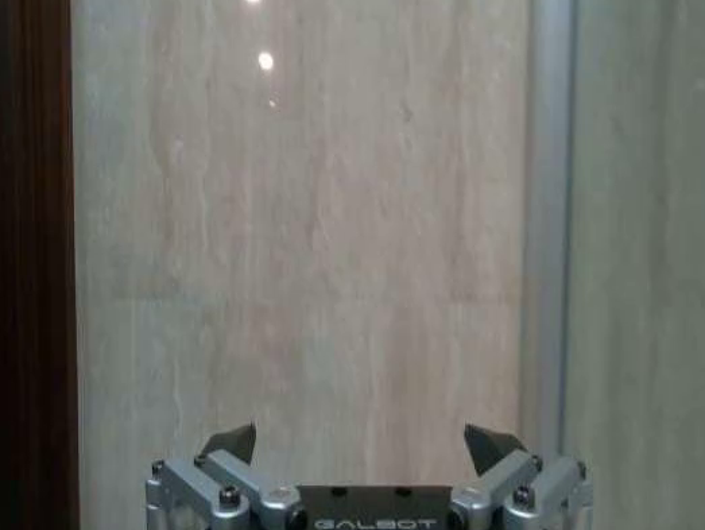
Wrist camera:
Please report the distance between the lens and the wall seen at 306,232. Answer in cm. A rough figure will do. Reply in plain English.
In this image, the depth of the wall seen at 306,232 is roughly 46 centimetres.
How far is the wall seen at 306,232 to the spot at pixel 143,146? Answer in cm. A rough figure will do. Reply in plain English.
The actual distance between the wall seen at 306,232 and the spot at pixel 143,146 is close to 18 centimetres.
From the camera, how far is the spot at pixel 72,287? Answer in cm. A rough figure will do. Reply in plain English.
From the lens, the spot at pixel 72,287 is about 43 centimetres away.
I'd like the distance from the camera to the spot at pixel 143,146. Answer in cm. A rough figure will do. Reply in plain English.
From the viewpoint of this photo, the spot at pixel 143,146 is 45 centimetres away.
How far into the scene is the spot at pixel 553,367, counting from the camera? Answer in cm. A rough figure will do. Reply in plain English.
In this image, the depth of the spot at pixel 553,367 is roughly 46 centimetres.
